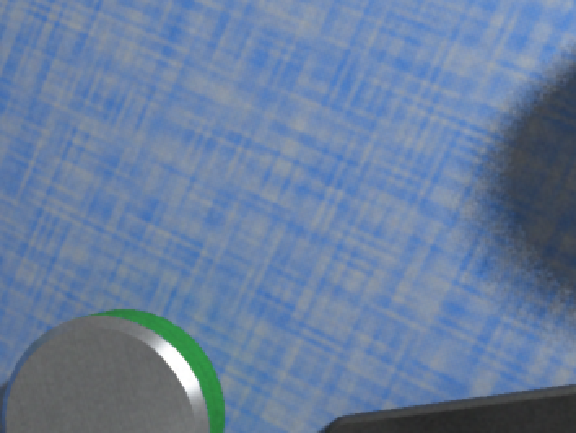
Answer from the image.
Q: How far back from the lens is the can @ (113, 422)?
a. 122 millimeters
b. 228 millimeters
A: b.
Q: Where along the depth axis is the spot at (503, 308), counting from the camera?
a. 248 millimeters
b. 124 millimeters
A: a.
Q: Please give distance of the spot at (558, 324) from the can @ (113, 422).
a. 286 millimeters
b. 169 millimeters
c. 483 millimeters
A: b.
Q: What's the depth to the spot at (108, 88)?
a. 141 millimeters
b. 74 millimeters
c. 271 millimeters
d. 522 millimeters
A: c.
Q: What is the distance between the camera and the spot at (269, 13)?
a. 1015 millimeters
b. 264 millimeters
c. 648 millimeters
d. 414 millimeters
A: b.
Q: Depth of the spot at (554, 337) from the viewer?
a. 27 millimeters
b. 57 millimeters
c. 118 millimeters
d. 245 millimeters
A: d.
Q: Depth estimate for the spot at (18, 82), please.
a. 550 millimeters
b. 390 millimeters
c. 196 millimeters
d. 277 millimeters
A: d.
